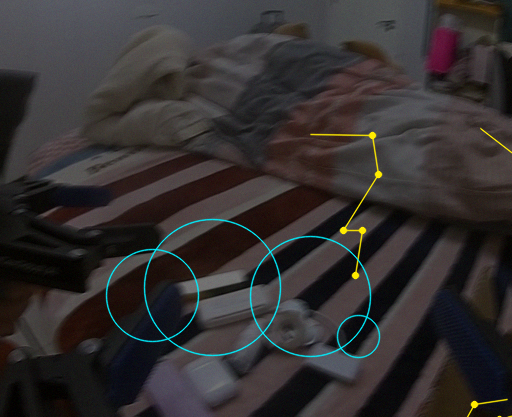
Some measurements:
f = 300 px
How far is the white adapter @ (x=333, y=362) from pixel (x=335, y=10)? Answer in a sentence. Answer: distance from the white adapter @ (x=333, y=362) to pixel (x=335, y=10) is roughly 3549 millimeters
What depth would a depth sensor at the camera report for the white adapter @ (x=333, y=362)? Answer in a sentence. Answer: Seen from the camera, the white adapter @ (x=333, y=362) lies at a depth of 249 millimeters.
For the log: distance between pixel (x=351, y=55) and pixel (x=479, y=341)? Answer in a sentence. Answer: In the real scene, pixel (x=351, y=55) and pixel (x=479, y=341) are separated by 765 millimeters, point to point.
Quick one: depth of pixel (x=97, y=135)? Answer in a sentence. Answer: The estimated depth of pixel (x=97, y=135) from the camera is 728 millimeters.
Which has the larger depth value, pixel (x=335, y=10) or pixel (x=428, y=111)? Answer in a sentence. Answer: Comparing pixel (x=428, y=111) and pixel (x=335, y=10), the more distant object is pixel (x=335, y=10).
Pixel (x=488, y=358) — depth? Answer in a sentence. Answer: Looking through the camera, pixel (x=488, y=358) is about 54 millimeters away.
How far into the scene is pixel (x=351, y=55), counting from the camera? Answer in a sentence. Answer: The image puts pixel (x=351, y=55) at a depth of 665 millimeters.
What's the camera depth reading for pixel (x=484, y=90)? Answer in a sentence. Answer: The z-distance from the camera to pixel (x=484, y=90) is 1740 millimeters.
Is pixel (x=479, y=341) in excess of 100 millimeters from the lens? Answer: No
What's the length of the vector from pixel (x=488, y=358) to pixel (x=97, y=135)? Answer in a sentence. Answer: The segment joining pixel (x=488, y=358) and pixel (x=97, y=135) has a length of 878 millimeters.
